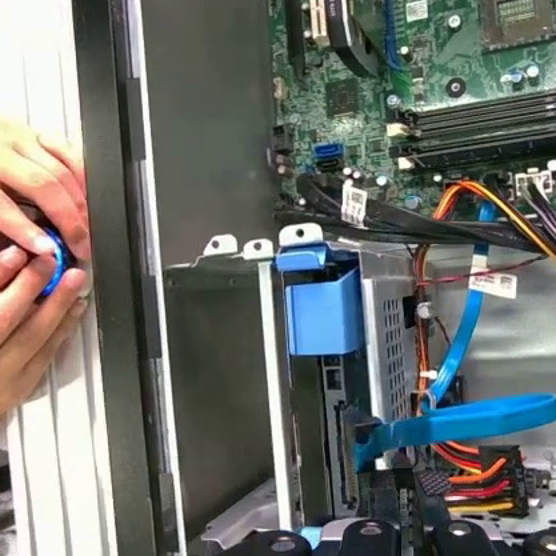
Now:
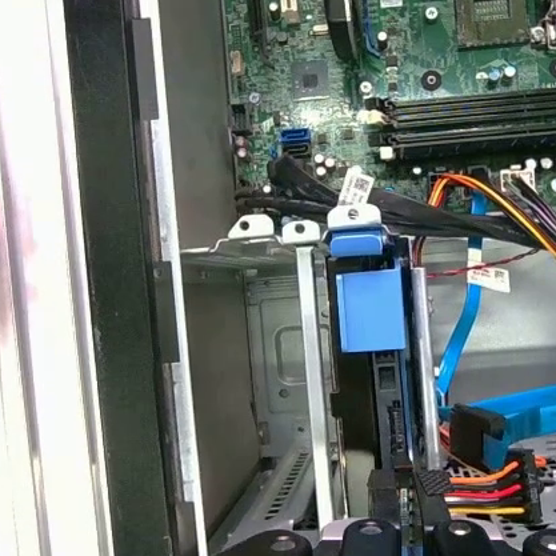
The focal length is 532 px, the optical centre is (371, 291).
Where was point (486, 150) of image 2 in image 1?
[505, 154]
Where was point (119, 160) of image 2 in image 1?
[114, 195]
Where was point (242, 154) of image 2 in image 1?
[281, 170]
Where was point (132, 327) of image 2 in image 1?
[123, 329]
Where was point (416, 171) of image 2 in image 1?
[437, 178]
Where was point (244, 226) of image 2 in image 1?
[215, 244]
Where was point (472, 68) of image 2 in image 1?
[497, 71]
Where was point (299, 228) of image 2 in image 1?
[257, 246]
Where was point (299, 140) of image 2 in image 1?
[331, 155]
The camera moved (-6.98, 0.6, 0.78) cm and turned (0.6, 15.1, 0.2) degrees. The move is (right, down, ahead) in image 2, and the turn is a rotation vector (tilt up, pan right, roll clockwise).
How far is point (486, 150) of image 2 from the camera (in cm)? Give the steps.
Match in image 1: (505, 154)
Lens distortion: small
With the camera's turn undone = (505, 154) rotated by (-0.6, -15.1, -0.2) degrees = (361, 164)
Shift in x = 361 - 486 = -125 px
Pixels from centre = 361 - 371 = -10 px
Depth = (focal length * move right - pixels from centre * move ahead) / shift = (532 * (-6.98) - (-10) * 0.78) / (-125) = (-3713.36 - (-7.8)) / (-125) = -3705.56 / (-125) = 29.6 cm
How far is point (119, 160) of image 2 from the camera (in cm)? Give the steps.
Match in image 1: (114, 195)
Lens distortion: small
With the camera's turn undone = (114, 195) rotated by (-0.6, -15.1, -0.2) degrees = (-89, 184)
Shift in x = -89 - 119 = -208 px
Pixels from centre = -89 - 371 = -460 px
Depth = (focal length * move right - pixels from centre * move ahead) / shift = (532 * (-6.98) - (-460) * 0.78) / (-208) = (-3713.36 - (-358.8)) / (-208) = -3354.56 / (-208) = 16.1 cm
